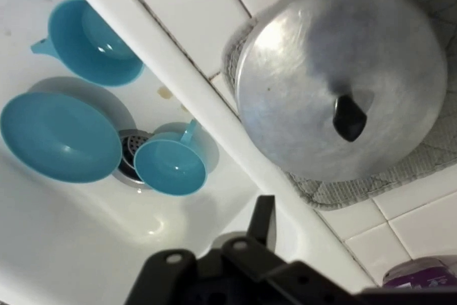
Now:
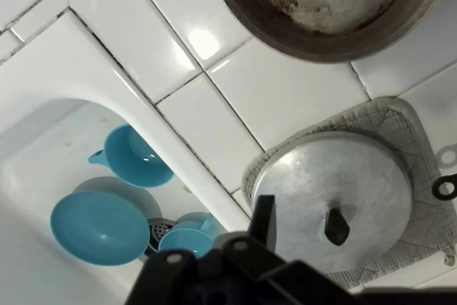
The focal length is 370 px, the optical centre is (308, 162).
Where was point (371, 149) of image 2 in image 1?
[399, 9]
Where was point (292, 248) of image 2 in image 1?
[289, 150]
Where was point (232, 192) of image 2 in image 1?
[210, 77]
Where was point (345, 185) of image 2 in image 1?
[361, 61]
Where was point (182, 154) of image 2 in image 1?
[137, 20]
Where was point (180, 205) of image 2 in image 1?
[155, 113]
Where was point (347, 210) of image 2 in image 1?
[362, 98]
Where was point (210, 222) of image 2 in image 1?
[192, 132]
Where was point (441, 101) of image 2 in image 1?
out of view
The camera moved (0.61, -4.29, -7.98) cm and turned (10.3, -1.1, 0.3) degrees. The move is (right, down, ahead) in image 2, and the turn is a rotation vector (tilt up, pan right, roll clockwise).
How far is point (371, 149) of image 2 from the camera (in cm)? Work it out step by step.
Match in image 1: (399, 9)
Lens distortion: small
With the camera's turn undone = (399, 9) rotated by (-10.3, 1.1, -0.3) degrees = (401, 81)
Shift in y = 81 - 149 = -68 px
Pixels from centre = 81 - 162 = -81 px
Depth = (focal length · move down - pixels from centre · move ahead) / shift = (370 · (-4.29) - (-81) · (-7.98)) / (-68) = (-1587.3 - 646.38) / (-68) = -2233.68 / (-68) = 32.8 cm
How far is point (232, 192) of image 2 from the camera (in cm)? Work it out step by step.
Match in image 1: (210, 77)
Lens distortion: small
With the camera's turn undone = (210, 77) rotated by (-10.3, 1.1, -0.3) degrees = (220, 146)
Shift in y = 146 - 192 = -46 px
Pixels from centre = 146 - 162 = -16 px
Depth = (focal length · move down - pixels from centre · move ahead) / shift = (370 · (-4.29) - (-16) · (-7.98)) / (-46) = (-1587.3 - 127.68) / (-46) = -1714.98 / (-46) = 37.3 cm
